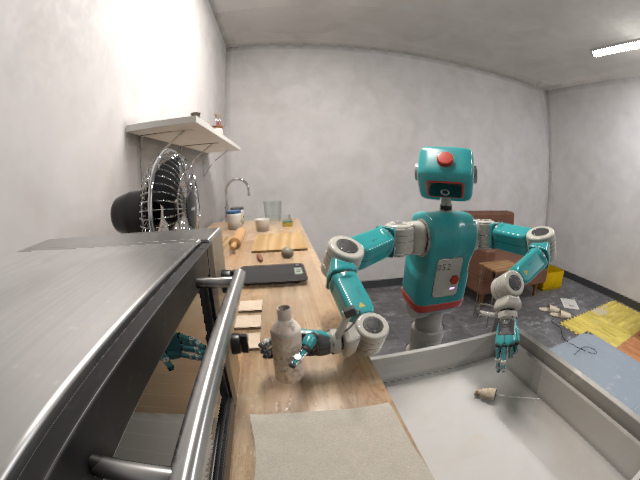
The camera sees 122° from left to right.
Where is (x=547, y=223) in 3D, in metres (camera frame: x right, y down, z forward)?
(3.225, -0.234, 3.389)

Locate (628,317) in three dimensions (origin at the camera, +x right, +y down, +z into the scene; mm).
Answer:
(3140, 789, 1804)

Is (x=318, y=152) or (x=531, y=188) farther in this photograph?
(x=531, y=188)

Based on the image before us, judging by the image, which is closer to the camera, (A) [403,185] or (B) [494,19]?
(B) [494,19]

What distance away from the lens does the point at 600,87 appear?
2.091 metres

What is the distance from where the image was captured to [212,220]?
208.2 centimetres

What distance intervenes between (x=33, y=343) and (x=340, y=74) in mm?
3082

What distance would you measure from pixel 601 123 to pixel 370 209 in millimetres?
3111

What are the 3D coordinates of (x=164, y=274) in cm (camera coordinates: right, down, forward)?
(-12.2, 2.7, 21.2)

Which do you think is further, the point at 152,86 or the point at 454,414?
the point at 152,86

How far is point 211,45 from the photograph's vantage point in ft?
5.941

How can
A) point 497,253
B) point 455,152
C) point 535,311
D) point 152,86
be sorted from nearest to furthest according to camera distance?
point 455,152 → point 152,86 → point 535,311 → point 497,253

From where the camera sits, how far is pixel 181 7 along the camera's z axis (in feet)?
3.487

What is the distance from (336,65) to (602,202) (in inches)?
135.62

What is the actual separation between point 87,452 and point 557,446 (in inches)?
27.59

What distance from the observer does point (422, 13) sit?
1.776 m

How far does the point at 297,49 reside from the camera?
2531 millimetres

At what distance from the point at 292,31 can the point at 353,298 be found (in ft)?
8.512

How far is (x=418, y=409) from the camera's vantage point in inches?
21.56

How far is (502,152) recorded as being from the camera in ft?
10.139

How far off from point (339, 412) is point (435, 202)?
10.020 feet

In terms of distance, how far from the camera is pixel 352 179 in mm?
2906

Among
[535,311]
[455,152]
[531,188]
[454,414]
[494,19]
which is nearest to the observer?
[454,414]
